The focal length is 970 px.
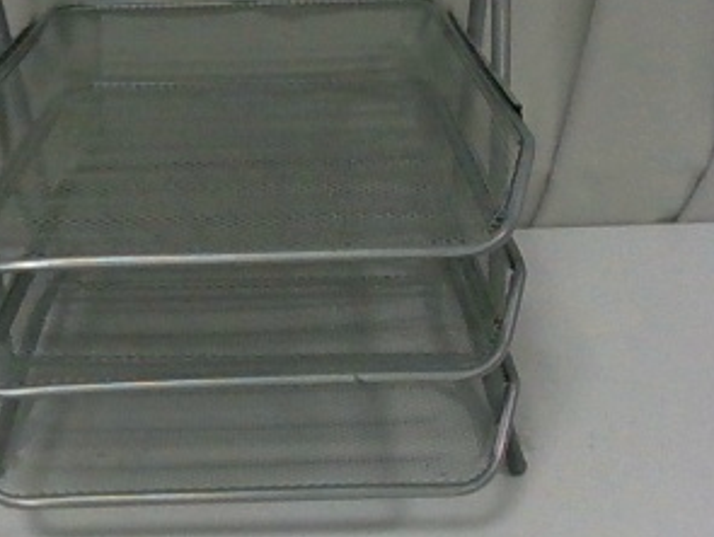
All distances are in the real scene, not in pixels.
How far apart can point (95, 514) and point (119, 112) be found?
12.04 inches

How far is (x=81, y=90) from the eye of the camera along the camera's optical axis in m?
0.670

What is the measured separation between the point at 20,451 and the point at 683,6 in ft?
1.732

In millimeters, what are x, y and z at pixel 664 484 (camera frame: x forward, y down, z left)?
(519, 114, -160)

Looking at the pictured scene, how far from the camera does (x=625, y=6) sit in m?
0.692

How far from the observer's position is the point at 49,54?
0.623 meters

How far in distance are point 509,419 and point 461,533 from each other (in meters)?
0.087

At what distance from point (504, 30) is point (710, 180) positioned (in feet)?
0.972

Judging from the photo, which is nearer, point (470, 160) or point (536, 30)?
point (470, 160)

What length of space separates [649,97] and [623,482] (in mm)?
325

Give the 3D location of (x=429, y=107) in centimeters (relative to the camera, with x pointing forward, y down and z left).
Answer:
(64.7, -10.4, -4.6)

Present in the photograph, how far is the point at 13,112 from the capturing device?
1.730ft

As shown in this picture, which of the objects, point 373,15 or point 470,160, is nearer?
point 470,160

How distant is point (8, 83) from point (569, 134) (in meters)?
0.412

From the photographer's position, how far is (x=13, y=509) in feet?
1.445

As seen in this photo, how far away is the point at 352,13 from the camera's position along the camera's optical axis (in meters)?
0.680

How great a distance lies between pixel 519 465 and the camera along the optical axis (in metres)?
0.523

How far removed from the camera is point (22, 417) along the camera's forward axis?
541 mm

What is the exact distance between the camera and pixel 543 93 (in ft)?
2.404

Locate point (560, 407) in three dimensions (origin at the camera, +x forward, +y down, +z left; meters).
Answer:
(0.575, 0.082, -0.118)
